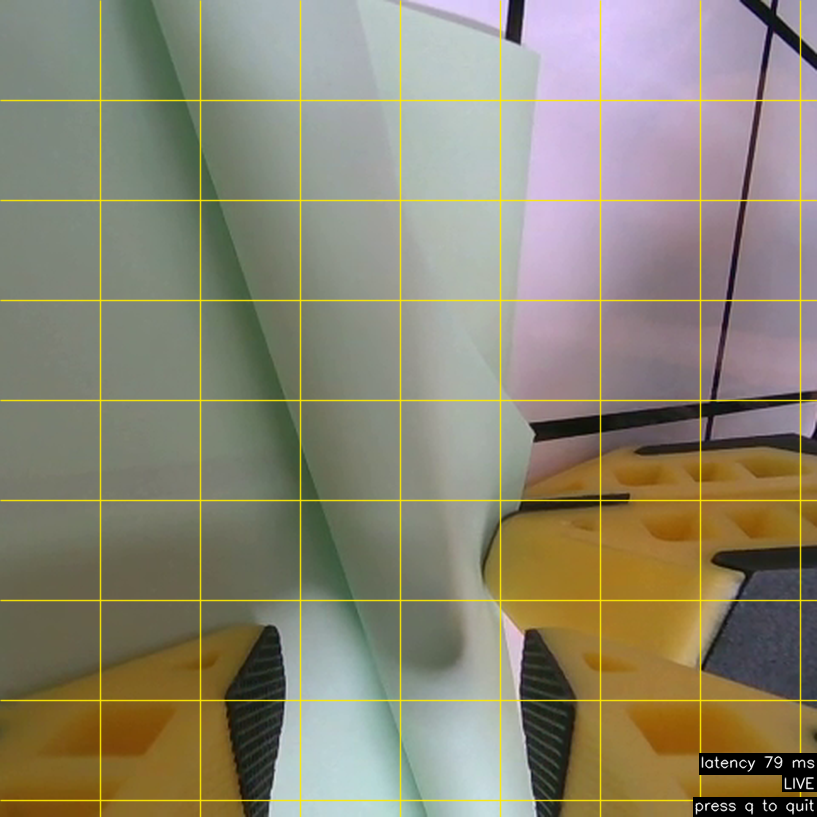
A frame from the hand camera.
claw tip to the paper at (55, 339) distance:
6.0 cm
